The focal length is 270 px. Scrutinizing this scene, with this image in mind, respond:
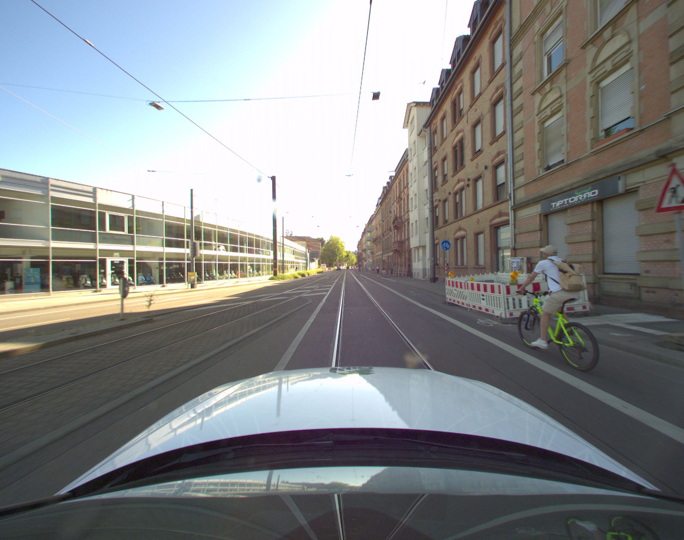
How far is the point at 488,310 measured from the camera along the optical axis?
26.2 feet

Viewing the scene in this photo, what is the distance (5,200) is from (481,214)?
28.6 meters

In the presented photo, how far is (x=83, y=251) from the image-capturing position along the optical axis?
62.9 feet

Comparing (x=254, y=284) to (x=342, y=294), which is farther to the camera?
(x=254, y=284)

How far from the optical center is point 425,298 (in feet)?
40.8

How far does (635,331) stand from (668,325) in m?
1.14

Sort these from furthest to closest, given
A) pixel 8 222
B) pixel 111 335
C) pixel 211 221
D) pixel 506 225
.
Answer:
pixel 211 221, pixel 8 222, pixel 506 225, pixel 111 335

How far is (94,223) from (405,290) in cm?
2617

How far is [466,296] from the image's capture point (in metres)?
9.53

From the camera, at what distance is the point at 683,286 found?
6.01m

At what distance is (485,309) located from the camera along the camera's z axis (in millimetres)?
8193

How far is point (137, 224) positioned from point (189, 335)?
22.6 metres

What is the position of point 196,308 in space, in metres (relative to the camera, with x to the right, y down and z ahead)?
(-5.42, 1.43, 10.16)

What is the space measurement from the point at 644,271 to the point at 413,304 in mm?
6479

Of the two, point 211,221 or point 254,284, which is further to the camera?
point 211,221

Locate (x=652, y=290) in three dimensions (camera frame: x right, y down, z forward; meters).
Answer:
(8.11, 0.52, 6.82)

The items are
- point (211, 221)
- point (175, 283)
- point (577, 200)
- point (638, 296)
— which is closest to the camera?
point (638, 296)

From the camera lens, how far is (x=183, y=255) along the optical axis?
1028 inches

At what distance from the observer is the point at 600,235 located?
8.39 metres

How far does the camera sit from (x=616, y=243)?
7965 mm

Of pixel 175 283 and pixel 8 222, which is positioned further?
pixel 175 283

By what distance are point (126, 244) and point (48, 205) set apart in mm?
4451

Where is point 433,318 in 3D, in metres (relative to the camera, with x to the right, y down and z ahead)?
(2.65, 1.37, 7.65)
